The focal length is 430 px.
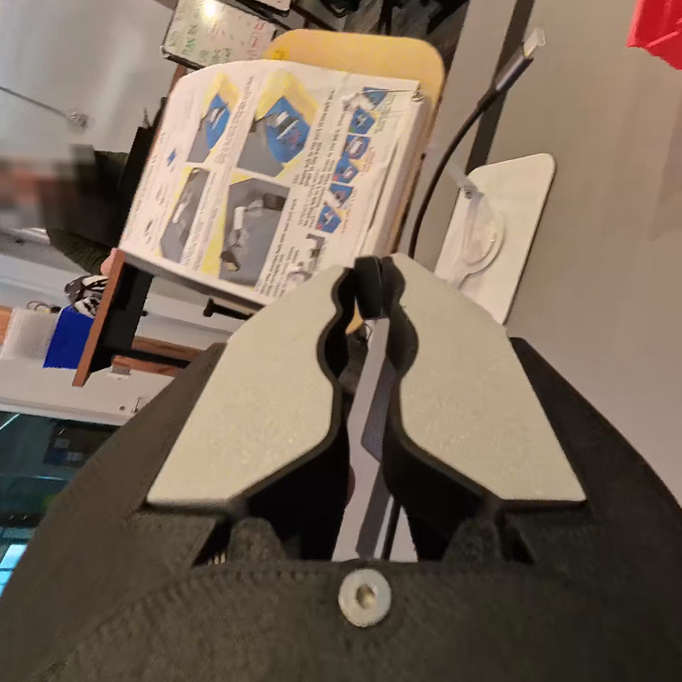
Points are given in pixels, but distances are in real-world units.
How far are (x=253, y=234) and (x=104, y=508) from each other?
1.502 ft

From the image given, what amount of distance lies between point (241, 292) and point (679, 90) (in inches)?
18.61

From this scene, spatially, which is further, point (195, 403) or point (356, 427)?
point (356, 427)

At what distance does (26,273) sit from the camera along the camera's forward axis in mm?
3466

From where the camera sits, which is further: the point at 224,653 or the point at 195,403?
the point at 195,403

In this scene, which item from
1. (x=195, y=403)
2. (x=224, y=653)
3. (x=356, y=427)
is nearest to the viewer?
(x=224, y=653)

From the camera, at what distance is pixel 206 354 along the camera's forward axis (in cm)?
9.3

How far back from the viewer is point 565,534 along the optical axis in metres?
0.060

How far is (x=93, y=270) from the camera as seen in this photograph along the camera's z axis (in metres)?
2.086

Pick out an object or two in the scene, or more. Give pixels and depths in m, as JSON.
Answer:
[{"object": "silver plug", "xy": [529, 51], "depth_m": 0.312}, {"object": "thin dark hub", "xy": [371, 289], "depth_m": 0.130}]

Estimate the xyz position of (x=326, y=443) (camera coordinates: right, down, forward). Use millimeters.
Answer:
(-2, 16, 73)

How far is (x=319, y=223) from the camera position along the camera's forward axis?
466mm

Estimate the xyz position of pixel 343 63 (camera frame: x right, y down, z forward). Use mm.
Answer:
(3, -323, 461)

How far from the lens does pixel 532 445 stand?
71 mm

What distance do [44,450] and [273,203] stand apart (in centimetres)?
519.2

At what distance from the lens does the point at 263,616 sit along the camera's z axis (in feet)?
0.169

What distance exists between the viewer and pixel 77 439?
4.717 m

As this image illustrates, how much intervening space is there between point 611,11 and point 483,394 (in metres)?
0.583
